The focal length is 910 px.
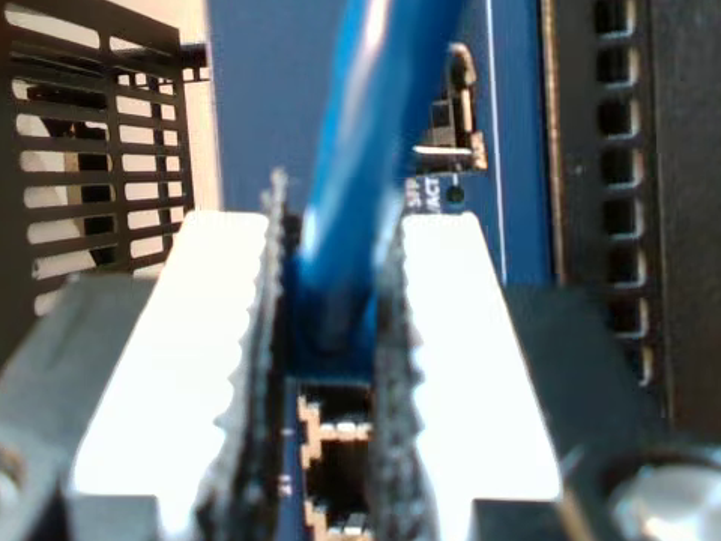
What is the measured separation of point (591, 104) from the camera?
10.4cm

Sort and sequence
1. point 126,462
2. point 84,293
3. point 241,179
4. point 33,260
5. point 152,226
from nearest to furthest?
point 126,462, point 84,293, point 241,179, point 33,260, point 152,226

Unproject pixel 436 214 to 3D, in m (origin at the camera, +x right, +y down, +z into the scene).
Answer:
(0.010, -0.007, 0.119)

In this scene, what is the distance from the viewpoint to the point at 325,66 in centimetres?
11.9

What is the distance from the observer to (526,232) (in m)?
0.117

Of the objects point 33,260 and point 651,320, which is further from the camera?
point 33,260

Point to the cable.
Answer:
(367,114)

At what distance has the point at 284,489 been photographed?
0.127 metres

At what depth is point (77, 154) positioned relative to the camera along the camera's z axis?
411 millimetres

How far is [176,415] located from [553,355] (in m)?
0.033

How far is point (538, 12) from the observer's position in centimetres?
11.4

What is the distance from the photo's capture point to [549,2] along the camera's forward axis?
105 mm

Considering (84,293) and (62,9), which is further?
(62,9)

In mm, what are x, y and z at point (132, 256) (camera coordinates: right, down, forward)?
(-115, -7, 462)

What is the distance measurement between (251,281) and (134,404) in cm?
2.2

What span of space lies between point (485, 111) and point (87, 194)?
1.092 ft

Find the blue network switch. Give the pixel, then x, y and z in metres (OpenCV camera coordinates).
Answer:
(271, 39), at (-0.012, -0.030, 0.120)

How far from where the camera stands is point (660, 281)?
10.5cm
